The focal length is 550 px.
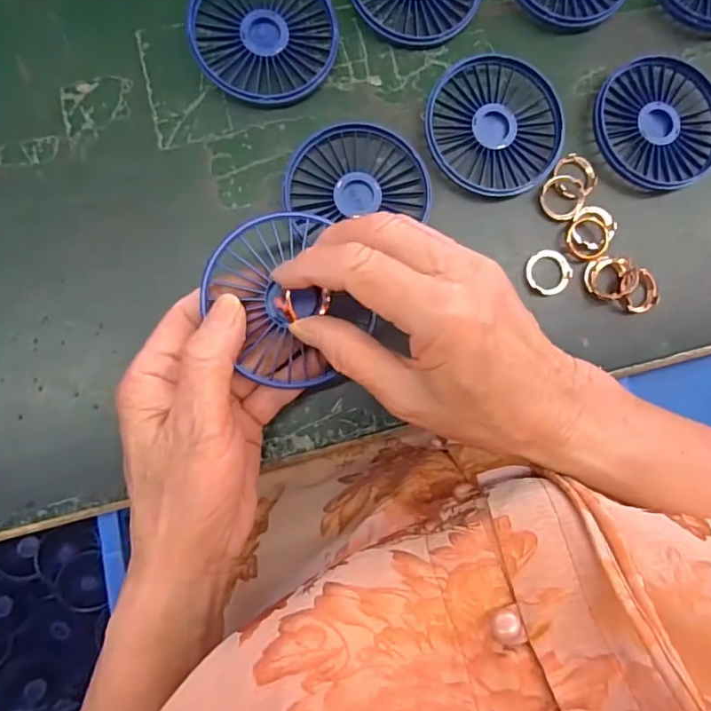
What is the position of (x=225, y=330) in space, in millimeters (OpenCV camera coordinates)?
(-59, -13, 261)

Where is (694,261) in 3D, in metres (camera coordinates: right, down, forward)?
(0.226, -0.063, 0.346)

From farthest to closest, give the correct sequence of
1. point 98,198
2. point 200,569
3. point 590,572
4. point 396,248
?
point 98,198 → point 200,569 → point 396,248 → point 590,572

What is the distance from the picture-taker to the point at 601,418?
239mm

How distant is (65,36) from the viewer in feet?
1.11

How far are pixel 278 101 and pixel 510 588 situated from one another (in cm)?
29.1

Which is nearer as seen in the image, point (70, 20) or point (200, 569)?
point (200, 569)

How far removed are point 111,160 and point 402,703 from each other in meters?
0.32

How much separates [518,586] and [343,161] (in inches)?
10.07

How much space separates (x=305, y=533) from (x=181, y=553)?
142 mm

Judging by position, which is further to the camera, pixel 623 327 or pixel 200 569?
pixel 623 327

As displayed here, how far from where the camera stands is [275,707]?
196 millimetres

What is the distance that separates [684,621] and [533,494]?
67 mm

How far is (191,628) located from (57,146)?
27.6cm

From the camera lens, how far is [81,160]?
13.20 inches

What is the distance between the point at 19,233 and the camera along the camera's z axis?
1.070ft

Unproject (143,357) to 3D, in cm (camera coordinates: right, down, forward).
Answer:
(-9.9, 0.0, 27.1)

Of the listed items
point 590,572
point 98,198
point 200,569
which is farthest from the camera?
point 98,198

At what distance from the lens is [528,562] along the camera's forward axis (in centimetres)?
21.1

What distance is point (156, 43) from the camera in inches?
13.26

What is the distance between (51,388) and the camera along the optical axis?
335mm

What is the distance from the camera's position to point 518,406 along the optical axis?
0.745ft

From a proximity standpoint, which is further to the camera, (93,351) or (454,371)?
(93,351)
